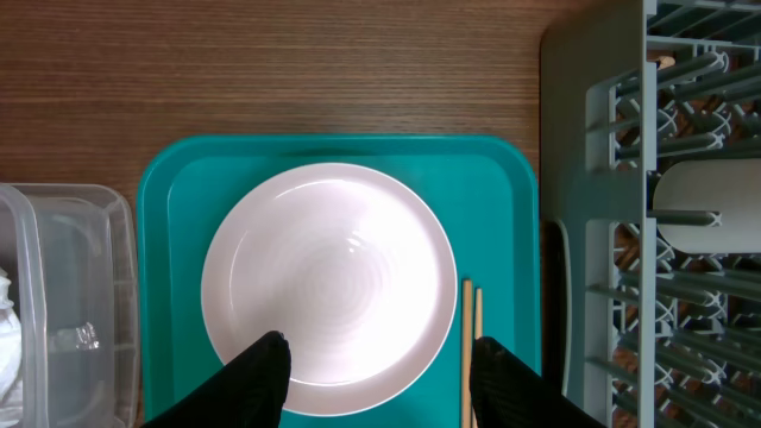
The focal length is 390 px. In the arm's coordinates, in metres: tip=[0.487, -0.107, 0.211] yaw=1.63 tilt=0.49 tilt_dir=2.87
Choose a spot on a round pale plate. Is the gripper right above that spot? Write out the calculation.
Round pale plate: at (328, 268)
Where the gripper would land: (334, 260)
Offset right in the image: about -0.004 m
Offset up in the image: about -0.006 m
Image right, in the arm's axes = (cos(yaw), sin(yaw)) = (cos(1.63), sin(1.63)) = (-0.059, 0.998)
Image up, in the arm's axes = (-sin(yaw), cos(yaw)) = (-0.998, -0.059)
Move = offset right * image right + offset up * image up = -0.004 * (-0.059, 0.998) + (-0.006) * (-0.998, -0.059) = (0.006, -0.004) m
Target = tip + move = (0.487, -0.107) + (0.006, -0.004) = (0.493, -0.111) m
Distance to move = sqrt(0.006^2 + (-0.004)^2) = 0.007 m
Lined up (within 0.02 m)? 0.007 < 0.02, so yes
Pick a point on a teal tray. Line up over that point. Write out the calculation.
Teal tray: at (469, 174)
Where the gripper would land: (334, 260)
Offset right in the image: about 0.109 m
Offset up in the image: about 0.070 m
Image right, in the arm's axes = (cos(yaw), sin(yaw)) = (cos(1.63), sin(1.63)) = (-0.059, 0.998)
Image up, in the arm's axes = (-sin(yaw), cos(yaw)) = (-0.998, -0.059)
Move = offset right * image right + offset up * image up = 0.109 * (-0.059, 0.998) + 0.070 * (-0.998, -0.059) = (-0.076, 0.105) m
Target = tip + move = (0.487, -0.107) + (-0.076, 0.105) = (0.411, -0.002) m
Distance to move = sqrt((-0.076)^2 + 0.105^2) = 0.130 m
Lined up before the move (within 0.02 m)? 0.130 >= 0.02, so no
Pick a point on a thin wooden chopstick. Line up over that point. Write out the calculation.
Thin wooden chopstick: at (479, 290)
Where the gripper would land: (334, 260)
Offset right in the image: about 0.119 m
Offset up in the image: about -0.026 m
Image right, in the arm's axes = (cos(yaw), sin(yaw)) = (cos(1.63), sin(1.63)) = (-0.059, 0.998)
Image up, in the arm's axes = (-sin(yaw), cos(yaw)) = (-0.998, -0.059)
Move = offset right * image right + offset up * image up = 0.119 * (-0.059, 0.998) + (-0.026) * (-0.998, -0.059) = (0.019, 0.120) m
Target = tip + move = (0.487, -0.107) + (0.019, 0.120) = (0.506, 0.013) m
Distance to move = sqrt(0.019^2 + 0.120^2) = 0.121 m
Lined up before the move (within 0.02 m)? 0.121 >= 0.02, so no
